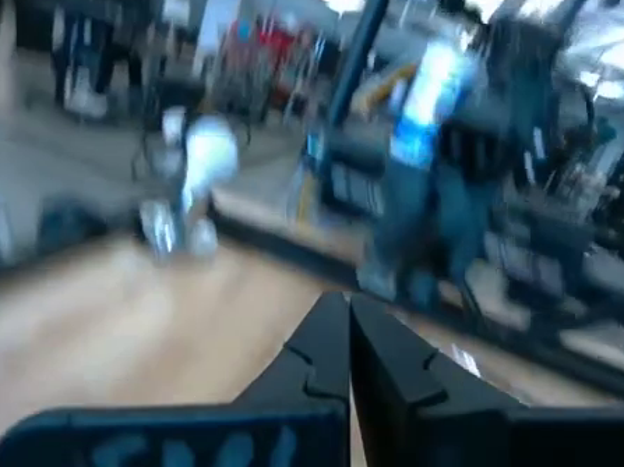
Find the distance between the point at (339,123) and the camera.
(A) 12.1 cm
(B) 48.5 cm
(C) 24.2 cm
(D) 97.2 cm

D

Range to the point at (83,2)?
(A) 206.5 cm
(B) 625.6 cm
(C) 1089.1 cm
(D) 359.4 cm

D

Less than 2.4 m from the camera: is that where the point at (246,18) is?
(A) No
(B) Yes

A

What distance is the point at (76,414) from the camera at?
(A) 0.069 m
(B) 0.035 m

B

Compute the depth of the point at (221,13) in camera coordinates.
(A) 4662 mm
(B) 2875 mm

A

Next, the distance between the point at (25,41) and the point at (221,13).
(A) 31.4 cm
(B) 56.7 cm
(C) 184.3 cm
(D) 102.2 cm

C

